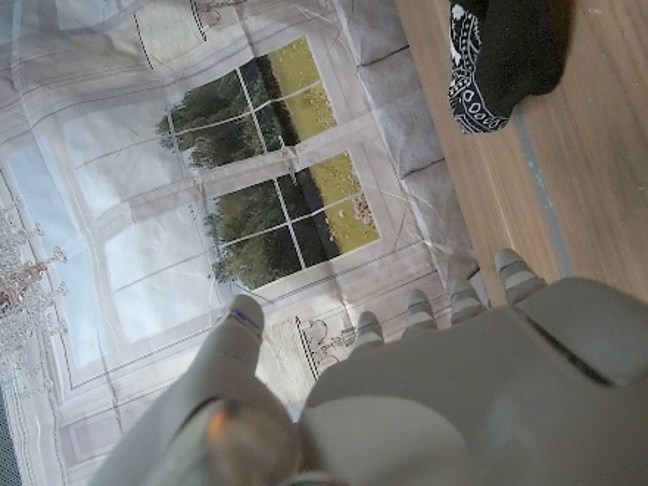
<question>What's the range from the camera to the surface at 193,120 in meters? Number only.</question>
<answer>0.582</answer>
<question>Estimate the camera's range to the surface at 196,252. (in meters) Number only.</question>
<answer>0.524</answer>
<question>Checking: how far is the surface at 598,156 from my camera right now in meters? Number only.</question>
<answer>0.170</answer>
